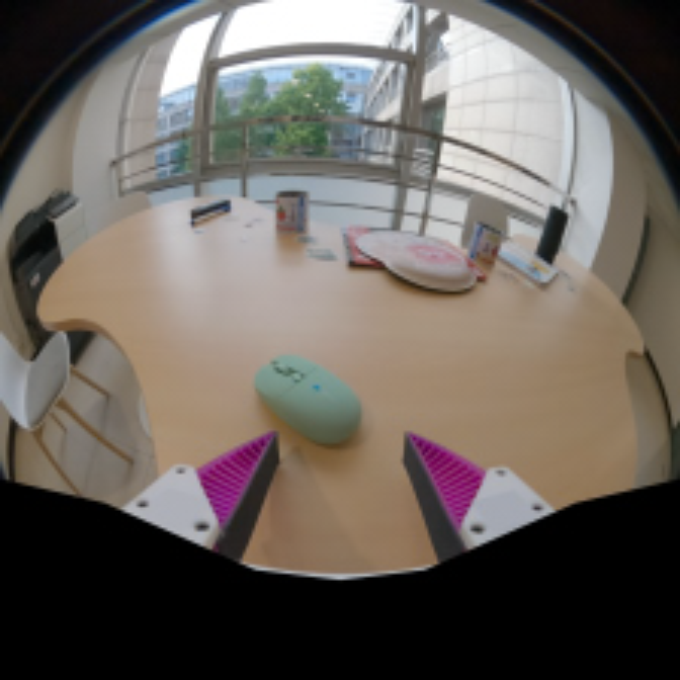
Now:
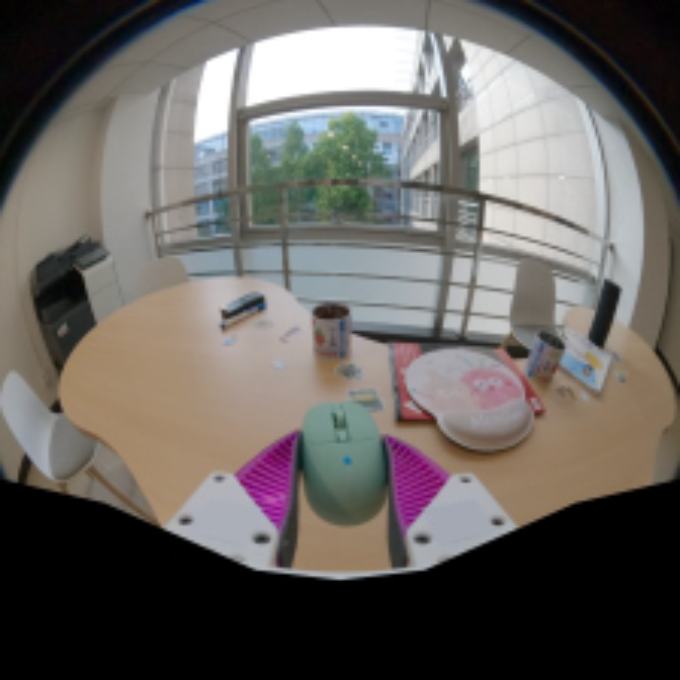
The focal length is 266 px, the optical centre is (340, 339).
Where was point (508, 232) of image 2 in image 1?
[467, 172]
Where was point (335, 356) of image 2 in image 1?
[294, 230]
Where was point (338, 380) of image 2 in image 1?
[297, 245]
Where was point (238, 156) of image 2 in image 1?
[205, 100]
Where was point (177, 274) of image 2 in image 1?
[141, 204]
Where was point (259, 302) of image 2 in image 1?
[225, 204]
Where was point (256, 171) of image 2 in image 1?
[221, 112]
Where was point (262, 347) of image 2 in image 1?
[229, 231]
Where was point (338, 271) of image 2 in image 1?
hidden
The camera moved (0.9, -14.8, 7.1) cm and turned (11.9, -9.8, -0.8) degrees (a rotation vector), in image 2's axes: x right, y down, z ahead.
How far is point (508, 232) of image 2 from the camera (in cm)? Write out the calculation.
Same point in image 1: (467, 172)
Lens distortion: too large to triangulate
Depth by eye ≈ 143.3 cm
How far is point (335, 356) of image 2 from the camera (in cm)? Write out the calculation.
Same point in image 1: (294, 230)
Lens distortion: too large to triangulate
Depth by eye ≈ 49.8 cm
